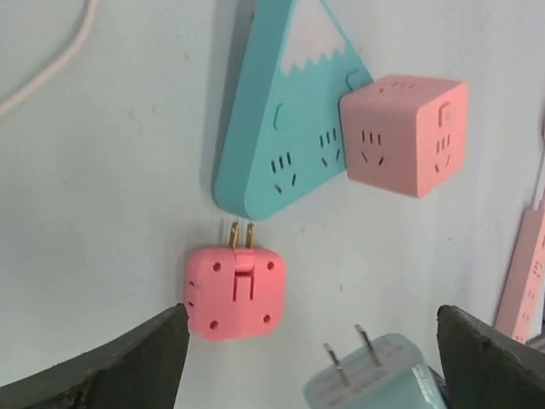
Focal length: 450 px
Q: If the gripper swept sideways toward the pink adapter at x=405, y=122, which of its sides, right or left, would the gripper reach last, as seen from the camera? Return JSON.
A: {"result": "right"}
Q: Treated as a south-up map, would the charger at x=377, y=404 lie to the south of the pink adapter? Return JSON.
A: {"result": "no"}
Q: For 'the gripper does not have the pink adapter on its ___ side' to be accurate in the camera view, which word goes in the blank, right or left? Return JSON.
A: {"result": "left"}
